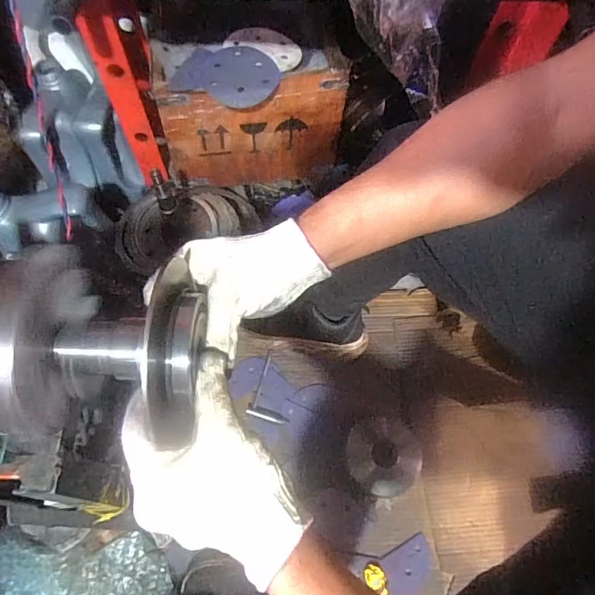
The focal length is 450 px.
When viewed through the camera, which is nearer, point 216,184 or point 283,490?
point 283,490

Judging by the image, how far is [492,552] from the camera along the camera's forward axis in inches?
29.94

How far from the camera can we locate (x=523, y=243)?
0.42 m

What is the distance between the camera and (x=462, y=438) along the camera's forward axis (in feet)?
2.70

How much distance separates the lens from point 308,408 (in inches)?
32.43

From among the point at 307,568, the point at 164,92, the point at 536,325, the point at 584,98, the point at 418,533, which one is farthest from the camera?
the point at 418,533

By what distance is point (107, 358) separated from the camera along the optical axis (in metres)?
0.32

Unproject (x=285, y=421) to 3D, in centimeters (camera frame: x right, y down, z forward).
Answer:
(-2.4, 22.1, 81.2)

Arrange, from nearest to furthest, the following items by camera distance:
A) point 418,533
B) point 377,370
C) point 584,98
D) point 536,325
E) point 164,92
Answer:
point 584,98
point 536,325
point 164,92
point 418,533
point 377,370

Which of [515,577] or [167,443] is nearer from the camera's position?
[167,443]

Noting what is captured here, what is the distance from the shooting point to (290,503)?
29.4cm

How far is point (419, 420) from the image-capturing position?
2.739ft

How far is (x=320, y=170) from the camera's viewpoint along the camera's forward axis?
830 mm

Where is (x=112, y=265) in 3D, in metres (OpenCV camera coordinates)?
(-0.309, -0.053, 0.742)

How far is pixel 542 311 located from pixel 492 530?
1.715ft

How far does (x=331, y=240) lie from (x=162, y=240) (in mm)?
476

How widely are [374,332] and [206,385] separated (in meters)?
0.62

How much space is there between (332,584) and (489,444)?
0.64m

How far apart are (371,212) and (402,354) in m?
0.57

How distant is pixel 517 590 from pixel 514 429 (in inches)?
20.97

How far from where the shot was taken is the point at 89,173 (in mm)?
857

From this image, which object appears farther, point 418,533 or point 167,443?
point 418,533

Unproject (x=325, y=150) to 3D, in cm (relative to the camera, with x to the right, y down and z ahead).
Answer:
(4.7, -25.8, 79.5)
